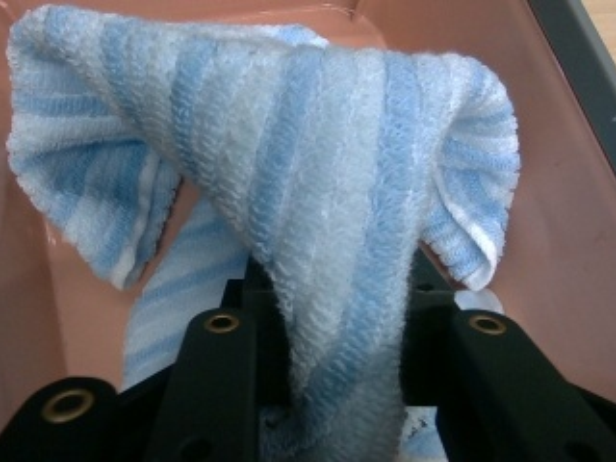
How far from the camera would you say pixel <112, 83> is?
A) 140 mm
B) 81 mm
C) 27 mm
D) 47 mm
B
The blue-and-white striped towel at <308, 164> closer than pixel <108, 301>?
A) Yes
B) No
A
How far does the camera sit from pixel <114, 197>?
A) 50 mm
B) 139 mm
C) 84 mm
B
How far into the scene is pixel <335, 326>, counting from the camera?
A) 75 mm
B) 46 mm
A
Is it pixel <205, 128> or pixel <538, 108> that's farther from the camera?
A) pixel <205, 128>
B) pixel <538, 108>
B
Please tell me the depth of pixel <272, 247> as seen from the camera.
A) 49 mm
B) 124 mm
C) 30 mm
D) 78 mm
D
How far are pixel <538, 108> and the blue-and-white striped towel at <308, 164> from each other?
A) 178 mm
B) 109 mm
C) 67 mm
D) 290 mm
B
